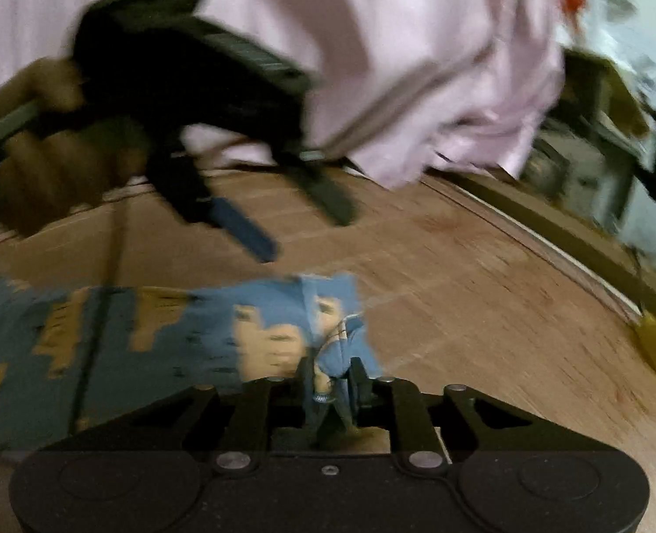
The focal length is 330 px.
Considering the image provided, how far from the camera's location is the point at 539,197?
17.23 inches

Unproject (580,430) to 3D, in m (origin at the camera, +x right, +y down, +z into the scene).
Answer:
(0.182, 0.115, 0.160)

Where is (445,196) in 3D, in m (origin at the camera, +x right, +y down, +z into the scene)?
(0.180, -0.110, 0.472)

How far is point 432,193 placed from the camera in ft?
1.55

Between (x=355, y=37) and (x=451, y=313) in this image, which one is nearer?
(x=451, y=313)

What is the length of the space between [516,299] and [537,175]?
0.29 m

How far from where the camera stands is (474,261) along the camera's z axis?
1.097 ft

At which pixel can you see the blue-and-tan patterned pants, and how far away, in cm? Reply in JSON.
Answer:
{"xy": [159, 331], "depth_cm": 20.6}

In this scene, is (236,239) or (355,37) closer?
(236,239)

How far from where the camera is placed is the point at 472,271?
1.051 ft

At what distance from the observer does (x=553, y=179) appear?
44.0 centimetres

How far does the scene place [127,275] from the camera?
0.894 feet

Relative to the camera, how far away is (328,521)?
3.8cm

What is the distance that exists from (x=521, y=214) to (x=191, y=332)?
45.3 cm

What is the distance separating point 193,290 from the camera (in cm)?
24.2

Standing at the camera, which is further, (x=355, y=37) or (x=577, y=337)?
(x=355, y=37)

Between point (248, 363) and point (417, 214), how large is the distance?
30.0 cm

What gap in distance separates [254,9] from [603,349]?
0.59 m
